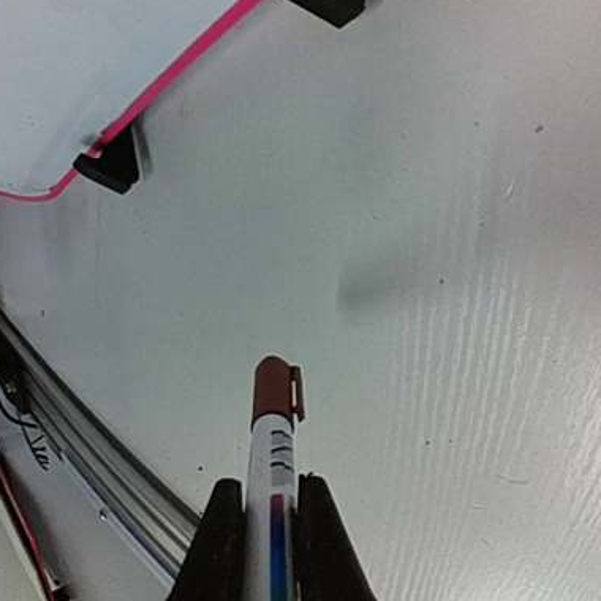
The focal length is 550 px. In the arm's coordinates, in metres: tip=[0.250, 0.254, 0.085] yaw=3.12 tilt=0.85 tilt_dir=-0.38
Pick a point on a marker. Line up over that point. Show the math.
Marker: at (269, 581)
Spot straight below the gripper: (285, 495)
Gap right in the image ≈ 0.018 m (as if seen from straight overhead; perspective puts the point's pixel left of the landing spot)
Gap up in the image ≈ 0.005 m (as if seen from straight overhead; perspective puts the point's pixel below the landing spot)
Image right, in the arm's axes = (cos(yaw), sin(yaw)) = (cos(3.12), sin(3.12)) = (-1.000, 0.022)
Image up, in the arm's axes = (-sin(yaw), cos(yaw)) = (-0.022, -1.000)
Move = gap right × image right + gap up × image up = 0.018 × (-1.000, 0.022) + 0.005 × (-0.022, -1.000) = (-0.018, -0.005) m
Goal = tip + move = (0.250, 0.254) + (-0.018, -0.005) = (0.232, 0.249) m
Distance to move = √((-0.018)² + (-0.005)²) = 0.019 m
Lined up already (within 0.02 m)? 0.019 < 0.02, so yes
